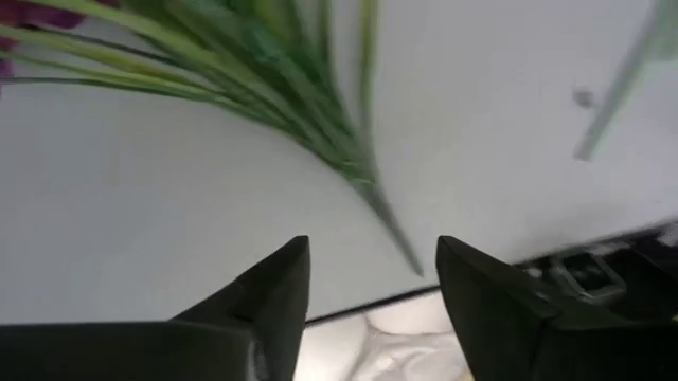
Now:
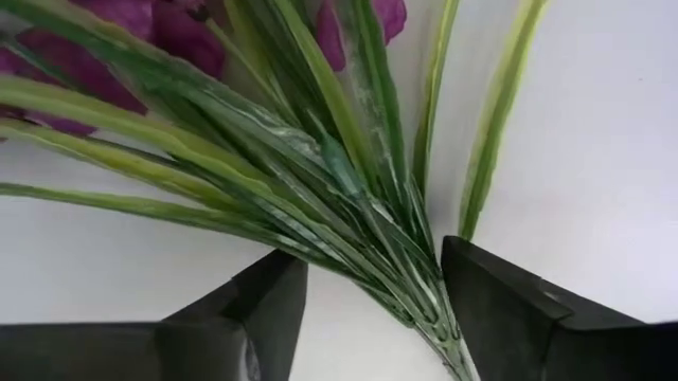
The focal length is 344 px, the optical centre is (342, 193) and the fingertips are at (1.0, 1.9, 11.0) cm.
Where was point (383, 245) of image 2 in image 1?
[304, 101]
